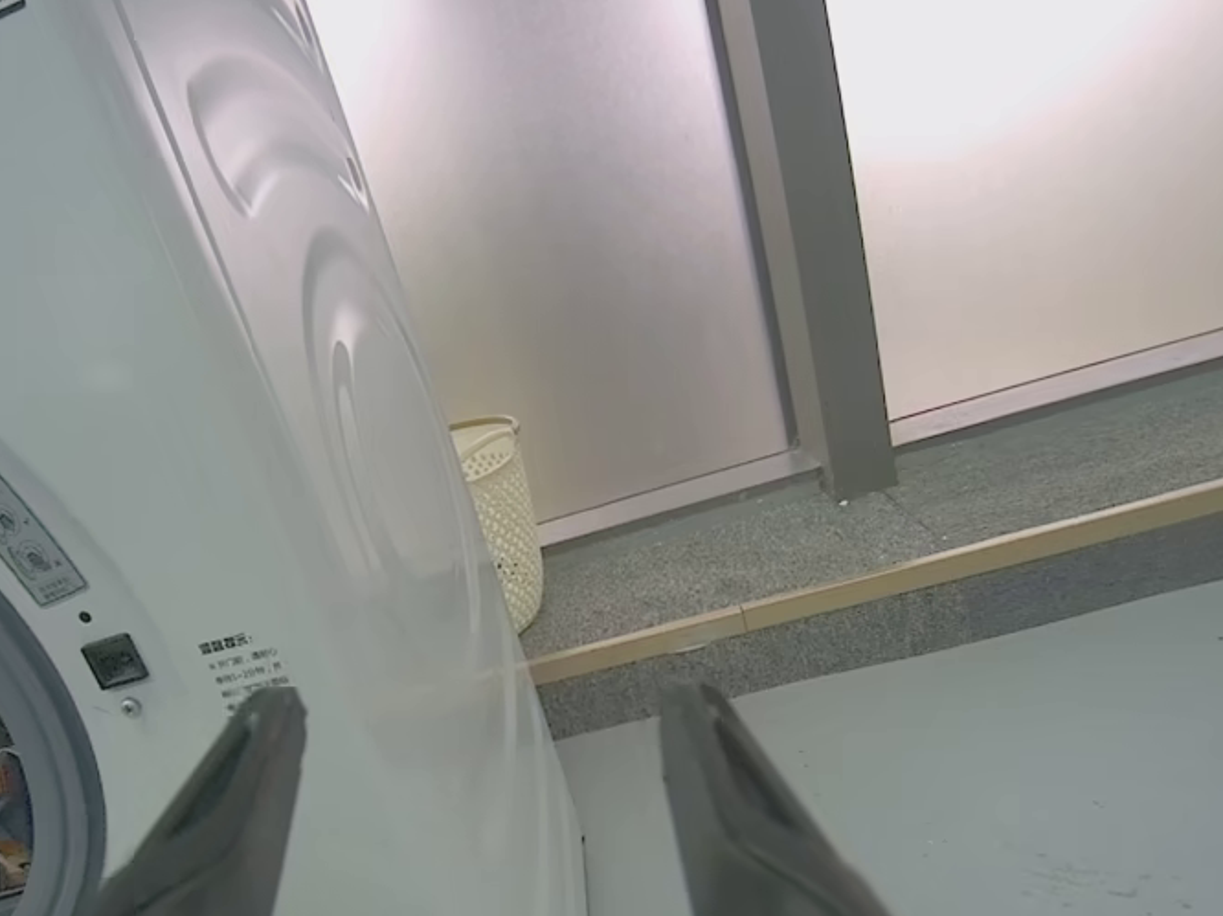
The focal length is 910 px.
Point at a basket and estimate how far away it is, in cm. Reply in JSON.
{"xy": [482, 434], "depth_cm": 105.2}
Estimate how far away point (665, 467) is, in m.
1.273
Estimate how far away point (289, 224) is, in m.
0.443
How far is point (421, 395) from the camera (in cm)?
67.7
